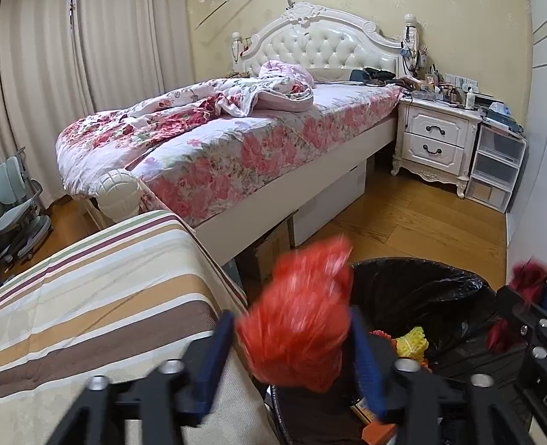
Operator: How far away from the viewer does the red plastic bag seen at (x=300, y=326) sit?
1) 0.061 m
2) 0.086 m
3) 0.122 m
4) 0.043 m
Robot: 2)
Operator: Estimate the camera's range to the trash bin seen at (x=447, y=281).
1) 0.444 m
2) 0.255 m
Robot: 2)
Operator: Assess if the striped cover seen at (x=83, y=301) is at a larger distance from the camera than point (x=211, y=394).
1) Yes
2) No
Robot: 1)
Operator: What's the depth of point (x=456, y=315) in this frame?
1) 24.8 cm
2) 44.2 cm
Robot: 1)
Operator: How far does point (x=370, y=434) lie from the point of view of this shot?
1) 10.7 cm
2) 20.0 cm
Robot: 2)
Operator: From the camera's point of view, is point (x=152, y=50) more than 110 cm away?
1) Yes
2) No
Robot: 1)
